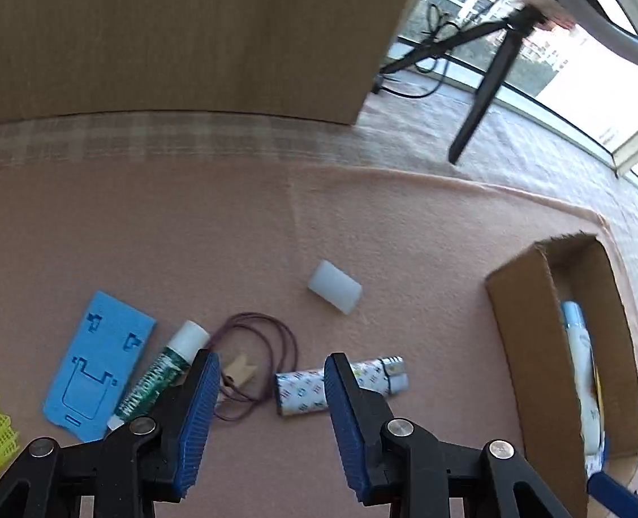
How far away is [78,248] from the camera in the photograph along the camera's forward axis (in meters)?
0.17

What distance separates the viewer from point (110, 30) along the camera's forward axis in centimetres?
16.3

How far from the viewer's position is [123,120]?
0.711ft

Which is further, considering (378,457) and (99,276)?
(99,276)

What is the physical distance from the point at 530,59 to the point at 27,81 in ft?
2.18

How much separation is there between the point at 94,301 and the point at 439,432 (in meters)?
0.23

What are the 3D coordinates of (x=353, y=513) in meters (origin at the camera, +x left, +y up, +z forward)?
(-0.025, -0.148, 0.164)

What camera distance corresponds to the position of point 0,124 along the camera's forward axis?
174mm

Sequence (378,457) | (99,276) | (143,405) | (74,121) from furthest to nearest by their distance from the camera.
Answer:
(74,121) → (99,276) → (143,405) → (378,457)

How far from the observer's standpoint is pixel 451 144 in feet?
1.08

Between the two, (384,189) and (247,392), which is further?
(384,189)

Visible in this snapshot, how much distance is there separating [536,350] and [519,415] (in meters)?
0.06

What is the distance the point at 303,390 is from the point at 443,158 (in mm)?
267

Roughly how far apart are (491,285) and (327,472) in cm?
19.5

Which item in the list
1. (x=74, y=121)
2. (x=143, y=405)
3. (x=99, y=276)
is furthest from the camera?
(x=74, y=121)

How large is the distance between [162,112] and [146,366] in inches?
7.39

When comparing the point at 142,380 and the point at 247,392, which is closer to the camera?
the point at 142,380

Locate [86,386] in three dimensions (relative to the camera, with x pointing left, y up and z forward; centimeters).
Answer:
(11.5, -6.5, 13.8)

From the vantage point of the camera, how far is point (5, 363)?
4.96 inches

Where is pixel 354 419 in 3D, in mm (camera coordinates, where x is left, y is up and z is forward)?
(-10, -42, 84)

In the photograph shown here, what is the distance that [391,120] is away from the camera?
32.5cm

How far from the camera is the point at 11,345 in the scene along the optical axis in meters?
0.13

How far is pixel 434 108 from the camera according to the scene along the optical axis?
37.3cm
